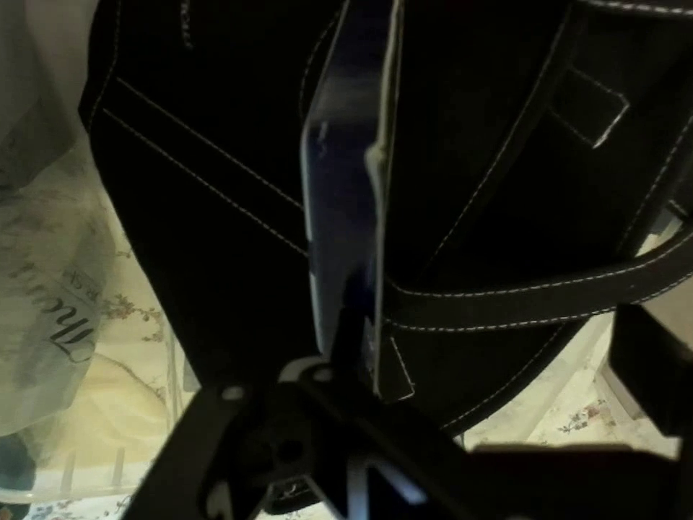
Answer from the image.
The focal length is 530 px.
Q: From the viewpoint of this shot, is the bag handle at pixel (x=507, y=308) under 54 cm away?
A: yes
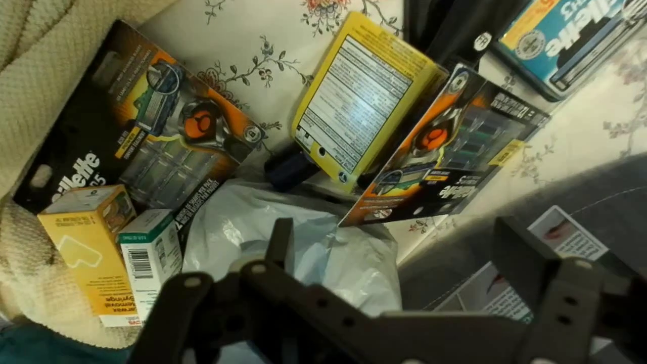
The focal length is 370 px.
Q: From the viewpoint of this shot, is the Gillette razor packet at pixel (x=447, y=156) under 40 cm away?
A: yes
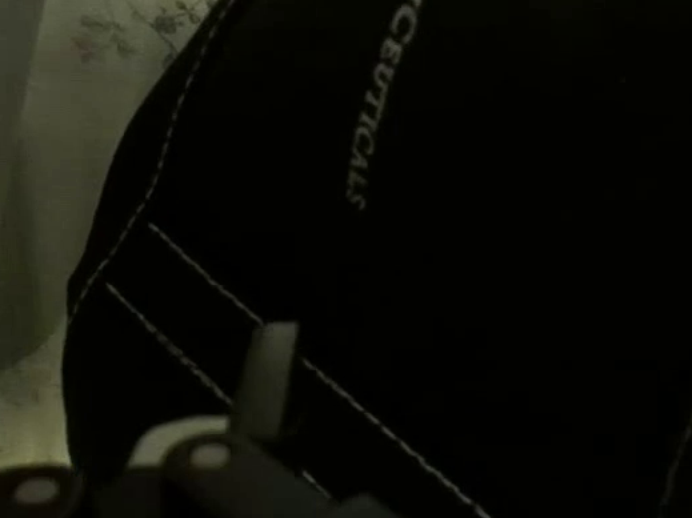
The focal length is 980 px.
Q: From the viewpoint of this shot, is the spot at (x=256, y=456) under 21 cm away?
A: yes
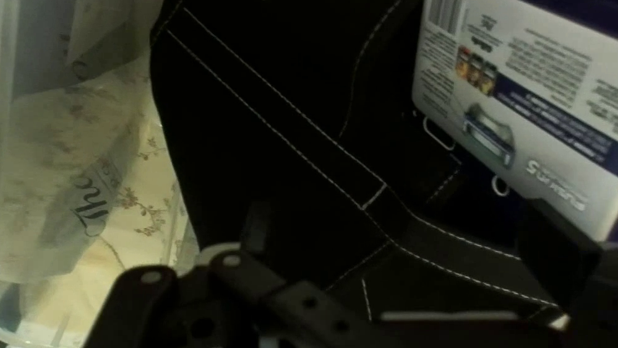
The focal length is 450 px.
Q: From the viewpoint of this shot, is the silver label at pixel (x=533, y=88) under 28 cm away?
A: yes
